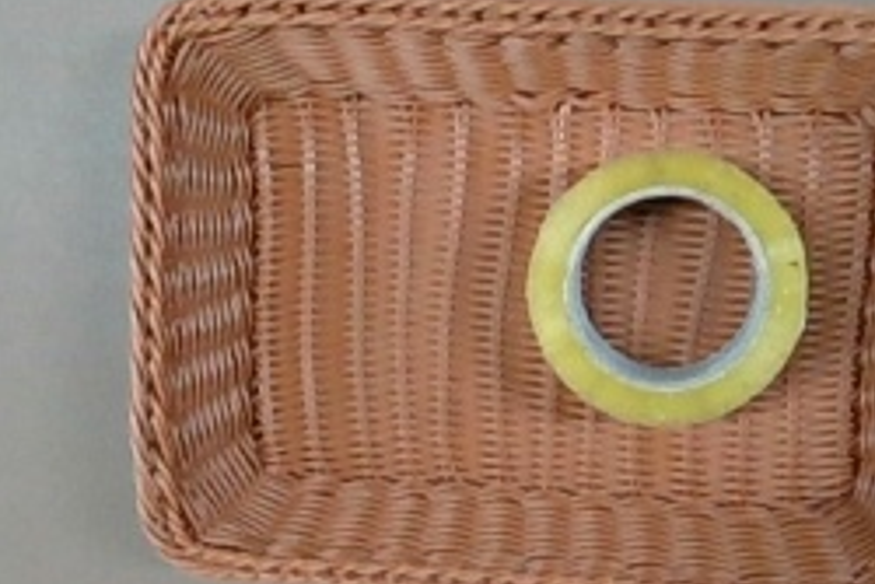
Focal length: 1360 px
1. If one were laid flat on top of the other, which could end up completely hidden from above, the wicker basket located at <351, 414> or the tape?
the tape
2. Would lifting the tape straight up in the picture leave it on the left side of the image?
no
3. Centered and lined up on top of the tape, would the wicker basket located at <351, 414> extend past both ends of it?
yes
